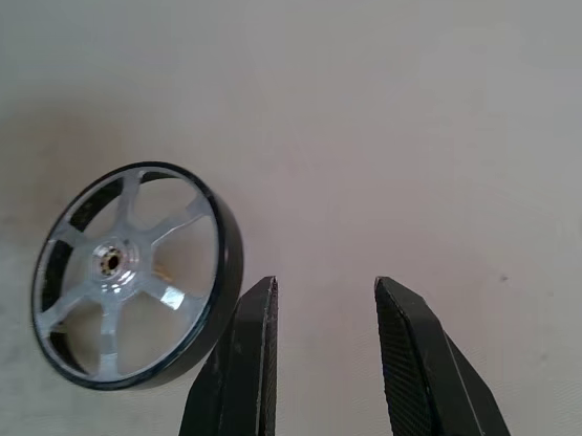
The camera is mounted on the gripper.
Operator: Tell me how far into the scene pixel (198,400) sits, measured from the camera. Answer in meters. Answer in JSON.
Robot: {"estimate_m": 0.064}
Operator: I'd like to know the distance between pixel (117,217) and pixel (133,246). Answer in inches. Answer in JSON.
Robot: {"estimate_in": 0.7}
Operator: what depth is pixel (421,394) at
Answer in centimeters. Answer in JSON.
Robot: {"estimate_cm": 6.7}
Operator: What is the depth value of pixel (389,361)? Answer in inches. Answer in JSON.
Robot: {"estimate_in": 3.4}
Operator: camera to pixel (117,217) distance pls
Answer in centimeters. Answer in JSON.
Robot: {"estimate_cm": 15.0}
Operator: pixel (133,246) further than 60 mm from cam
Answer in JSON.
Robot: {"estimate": true}
